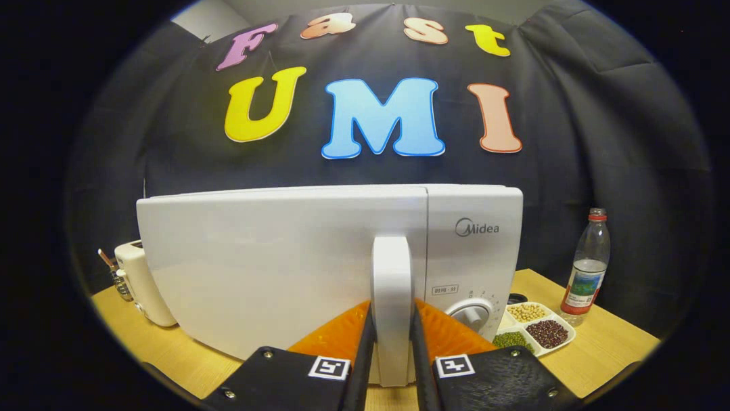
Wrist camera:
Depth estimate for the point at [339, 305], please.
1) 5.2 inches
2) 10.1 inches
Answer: 1
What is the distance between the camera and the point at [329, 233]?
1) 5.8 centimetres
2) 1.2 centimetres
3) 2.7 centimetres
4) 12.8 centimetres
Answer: 4
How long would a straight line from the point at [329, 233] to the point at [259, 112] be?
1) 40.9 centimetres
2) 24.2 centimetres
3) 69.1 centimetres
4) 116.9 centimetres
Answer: 3
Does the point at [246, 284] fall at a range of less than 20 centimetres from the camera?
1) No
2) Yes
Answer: 2
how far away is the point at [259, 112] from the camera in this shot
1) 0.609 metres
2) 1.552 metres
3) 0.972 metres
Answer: 1
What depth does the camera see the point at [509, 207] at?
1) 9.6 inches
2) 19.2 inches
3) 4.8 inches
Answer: 3
